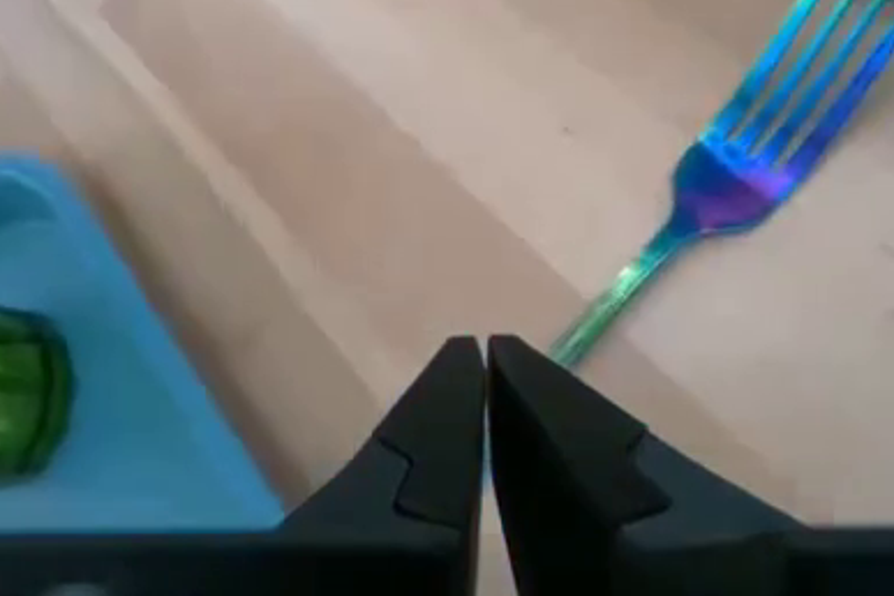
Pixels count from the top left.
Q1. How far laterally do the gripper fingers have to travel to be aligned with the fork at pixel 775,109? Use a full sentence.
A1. The left/right displacement of the fork at pixel 775,109 relative to the tool tip is 7.1 cm right.

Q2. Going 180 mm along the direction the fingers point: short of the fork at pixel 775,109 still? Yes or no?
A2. No.

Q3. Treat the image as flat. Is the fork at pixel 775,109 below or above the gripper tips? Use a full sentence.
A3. The fork at pixel 775,109 appears above the gripper tips in the image.

